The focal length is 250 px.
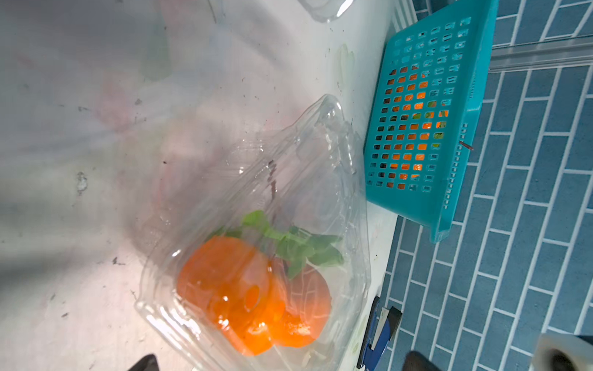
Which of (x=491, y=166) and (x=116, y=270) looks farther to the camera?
(x=491, y=166)

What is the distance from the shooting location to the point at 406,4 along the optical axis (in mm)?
402

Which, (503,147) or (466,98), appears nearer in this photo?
(466,98)

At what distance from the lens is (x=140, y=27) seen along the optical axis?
0.368ft

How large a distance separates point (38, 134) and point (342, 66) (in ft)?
0.806

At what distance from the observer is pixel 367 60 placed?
0.315m

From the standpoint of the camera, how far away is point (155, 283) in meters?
0.128

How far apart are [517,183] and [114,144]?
709mm

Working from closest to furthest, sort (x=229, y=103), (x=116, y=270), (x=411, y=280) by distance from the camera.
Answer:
1. (x=116, y=270)
2. (x=229, y=103)
3. (x=411, y=280)

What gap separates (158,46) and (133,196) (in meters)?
0.067

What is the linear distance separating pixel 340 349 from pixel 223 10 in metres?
0.478

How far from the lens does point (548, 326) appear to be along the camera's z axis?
50.3 centimetres

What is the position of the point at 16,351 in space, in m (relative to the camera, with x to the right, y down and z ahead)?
(-0.110, 0.060, 0.085)

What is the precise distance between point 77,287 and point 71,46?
0.298 feet

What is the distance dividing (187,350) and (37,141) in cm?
13.5

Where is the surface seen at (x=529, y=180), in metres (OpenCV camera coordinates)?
(0.480, -0.006, 0.548)

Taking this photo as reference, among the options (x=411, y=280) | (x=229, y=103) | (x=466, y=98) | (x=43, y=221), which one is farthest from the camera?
(x=411, y=280)

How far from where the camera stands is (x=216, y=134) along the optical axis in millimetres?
151

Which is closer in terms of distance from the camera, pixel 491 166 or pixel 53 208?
pixel 53 208

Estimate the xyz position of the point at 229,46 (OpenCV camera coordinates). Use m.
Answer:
(-0.040, -0.075, 0.152)

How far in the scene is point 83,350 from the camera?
10.3 cm

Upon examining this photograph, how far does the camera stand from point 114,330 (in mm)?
113

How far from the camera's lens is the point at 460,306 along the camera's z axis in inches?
23.09
